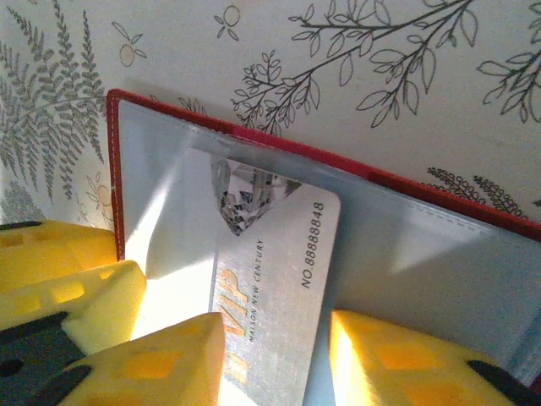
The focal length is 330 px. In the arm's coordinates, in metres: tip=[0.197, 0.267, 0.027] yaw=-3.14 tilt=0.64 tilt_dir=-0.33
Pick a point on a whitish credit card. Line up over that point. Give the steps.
Whitish credit card: at (276, 228)
Going straight down, the gripper lands at: (285, 321)
Gap right in the picture ≈ -0.002 m
Gap up in the picture ≈ 0.029 m
Picture right, in the arm's axes = (cos(yaw), sin(yaw)) = (cos(-3.14), sin(-3.14)) = (-1.000, -0.002)
Picture up, in the arm's axes = (-sin(yaw), cos(yaw)) = (0.002, -1.000)
Move = gap right * picture right + gap up * picture up = -0.002 * (-1.000, -0.002) + 0.029 * (0.002, -1.000) = (0.002, -0.029) m
New position = tip + move = (0.197, 0.267) + (0.002, -0.029) = (0.199, 0.238) m
Distance to move = sqrt(0.002^2 + (-0.029)^2) = 0.029 m
Lined up before the move (within 0.02 m)? 0.029 >= 0.02, so no
